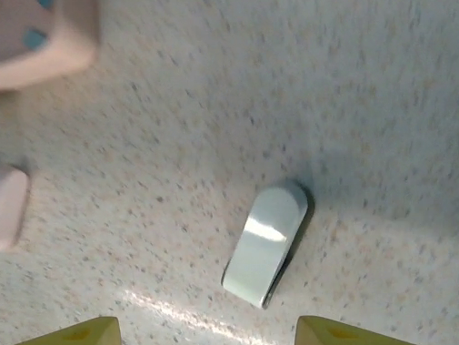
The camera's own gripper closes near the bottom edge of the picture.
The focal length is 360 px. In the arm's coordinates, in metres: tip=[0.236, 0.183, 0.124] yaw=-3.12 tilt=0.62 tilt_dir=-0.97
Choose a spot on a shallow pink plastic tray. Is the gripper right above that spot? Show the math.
Shallow pink plastic tray: pixel (15, 66)
Spot straight below the gripper: (267, 283)
Error right in the picture ≈ -0.148 m
Error up in the picture ≈ 0.124 m
Picture right, in the arm's axes = (cos(yaw), sin(yaw)) = (cos(-3.12), sin(-3.12)) = (-1.000, -0.022)
Picture up, in the arm's axes = (-sin(yaw), cos(yaw)) = (0.022, -1.000)
Move = error right × picture right + error up × picture up = -0.148 × (-1.000, -0.022) + 0.124 × (0.022, -1.000) = (0.151, -0.121) m
Target = tip + move = (0.236, 0.183) + (0.151, -0.121) = (0.387, 0.062) m
Distance to move = √(0.151² + (-0.121)²) = 0.193 m
Lined up (within 0.02 m)? 0.193 ≥ 0.02, so no
